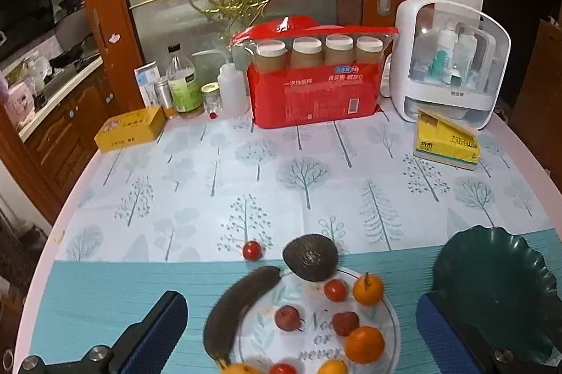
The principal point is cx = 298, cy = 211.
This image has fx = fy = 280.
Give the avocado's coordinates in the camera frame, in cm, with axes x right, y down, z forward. (1.5, 5.0, 33.2)
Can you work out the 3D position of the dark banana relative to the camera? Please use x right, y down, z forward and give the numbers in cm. (-7.3, 11.2, 31.9)
